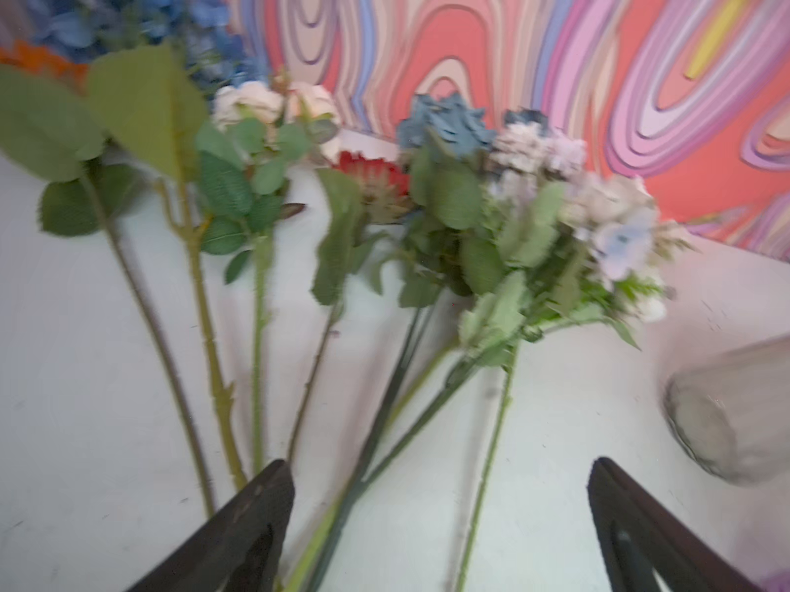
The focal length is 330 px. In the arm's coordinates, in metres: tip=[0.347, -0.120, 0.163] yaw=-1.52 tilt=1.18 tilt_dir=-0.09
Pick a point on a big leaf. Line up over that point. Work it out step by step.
Big leaf: pixel (149, 105)
Going straight down, the gripper lands at: (359, 540)
Offset right in the picture ~ -0.212 m
Offset up in the picture ~ 0.257 m
Picture right, in the arm's axes = (cos(yaw), sin(yaw)) = (cos(-1.52), sin(-1.52)) = (0.051, -0.999)
Picture up, in the arm's axes = (-sin(yaw), cos(yaw)) = (0.999, 0.051)
Move = offset right * picture right + offset up * picture up = -0.212 * (0.051, -0.999) + 0.257 * (0.999, 0.051) = (0.246, 0.225) m
Goal = tip + move = (0.347, -0.120) + (0.246, 0.225) = (0.593, 0.105) m
Distance to move = sqrt(0.246**2 + 0.225**2) = 0.333 m
Lined up before the move (within 0.02 m)? 0.333 >= 0.02, so no
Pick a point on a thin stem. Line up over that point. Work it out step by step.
Thin stem: pixel (107, 225)
Going straight down, the gripper lands at: (359, 540)
Offset right in the picture ~ -0.223 m
Offset up in the picture ~ 0.186 m
Picture right, in the arm's axes = (cos(yaw), sin(yaw)) = (cos(-1.52), sin(-1.52)) = (0.051, -0.999)
Picture up, in the arm's axes = (-sin(yaw), cos(yaw)) = (0.999, 0.051)
Move = offset right * picture right + offset up * picture up = -0.223 * (0.051, -0.999) + 0.186 * (0.999, 0.051) = (0.174, 0.232) m
Goal = tip + move = (0.347, -0.120) + (0.174, 0.232) = (0.521, 0.112) m
Distance to move = sqrt(0.174**2 + 0.232**2) = 0.290 m
Lined up before the move (within 0.02 m)? 0.290 >= 0.02, so no
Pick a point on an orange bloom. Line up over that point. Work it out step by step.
Orange bloom: pixel (48, 60)
Going straight down, the gripper lands at: (359, 540)
Offset right in the picture ~ -0.287 m
Offset up in the picture ~ 0.275 m
Picture right, in the arm's axes = (cos(yaw), sin(yaw)) = (cos(-1.52), sin(-1.52)) = (0.051, -0.999)
Picture up, in the arm's axes = (-sin(yaw), cos(yaw)) = (0.999, 0.051)
Move = offset right * picture right + offset up * picture up = -0.287 * (0.051, -0.999) + 0.275 * (0.999, 0.051) = (0.260, 0.301) m
Goal = tip + move = (0.347, -0.120) + (0.260, 0.301) = (0.607, 0.181) m
Distance to move = sqrt(0.260**2 + 0.301**2) = 0.398 m
Lined up before the move (within 0.02 m)? 0.398 >= 0.02, so no
